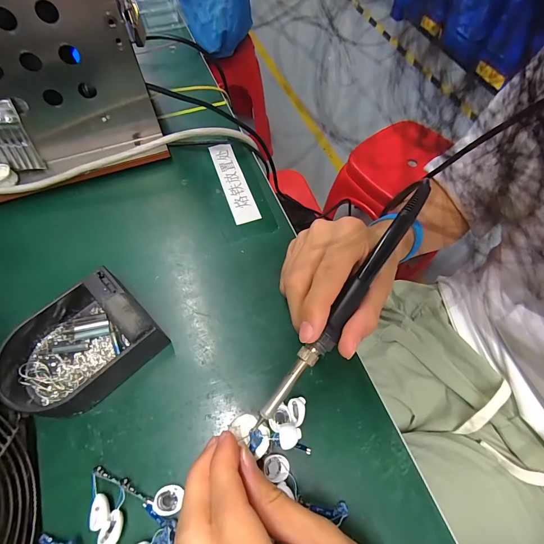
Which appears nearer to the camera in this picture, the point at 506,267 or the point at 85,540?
the point at 85,540

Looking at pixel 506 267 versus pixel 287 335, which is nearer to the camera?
pixel 287 335

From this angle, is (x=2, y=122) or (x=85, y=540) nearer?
(x=85, y=540)

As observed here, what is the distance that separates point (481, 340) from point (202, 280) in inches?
13.51

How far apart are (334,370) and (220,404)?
8.9 cm

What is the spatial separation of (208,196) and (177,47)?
0.270 m

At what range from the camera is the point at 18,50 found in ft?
0.833

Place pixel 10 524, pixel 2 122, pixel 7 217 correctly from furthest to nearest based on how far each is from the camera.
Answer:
pixel 7 217 → pixel 2 122 → pixel 10 524

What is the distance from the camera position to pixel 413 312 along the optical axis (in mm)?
454

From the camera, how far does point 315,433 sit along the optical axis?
225 mm

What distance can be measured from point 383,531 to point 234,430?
0.370 ft

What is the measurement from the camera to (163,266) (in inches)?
11.48

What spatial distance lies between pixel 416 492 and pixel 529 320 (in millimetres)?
222

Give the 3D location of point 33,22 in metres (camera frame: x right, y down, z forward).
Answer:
(-0.181, -0.189, 0.244)

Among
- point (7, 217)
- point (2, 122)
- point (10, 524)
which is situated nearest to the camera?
point (10, 524)

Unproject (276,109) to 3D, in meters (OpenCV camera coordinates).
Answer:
(0.018, -0.704, 1.398)

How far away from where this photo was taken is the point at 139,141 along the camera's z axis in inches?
13.78

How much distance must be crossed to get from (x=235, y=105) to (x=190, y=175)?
1.262 metres

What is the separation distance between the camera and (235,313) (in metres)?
0.269

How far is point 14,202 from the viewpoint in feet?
1.061

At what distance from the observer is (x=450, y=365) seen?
0.397 m

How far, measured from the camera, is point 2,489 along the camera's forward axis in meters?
0.183

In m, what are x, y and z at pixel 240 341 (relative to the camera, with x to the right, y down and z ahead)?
(-0.025, 0.056, 0.257)
